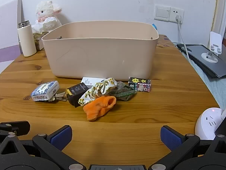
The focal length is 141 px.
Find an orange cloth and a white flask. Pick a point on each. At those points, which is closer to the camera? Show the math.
Orange cloth: at (100, 107), depth ≈ 25.6 cm
White flask: at (26, 39), depth ≈ 46.0 cm
Compare the depths: 25.6 < 46.0
Closer: orange cloth
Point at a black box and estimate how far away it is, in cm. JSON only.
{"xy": [78, 92], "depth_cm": 27.5}
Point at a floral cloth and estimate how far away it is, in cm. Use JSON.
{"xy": [100, 89], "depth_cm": 25.4}
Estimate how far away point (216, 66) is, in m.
0.55
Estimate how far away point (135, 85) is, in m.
0.32
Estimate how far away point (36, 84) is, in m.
0.35
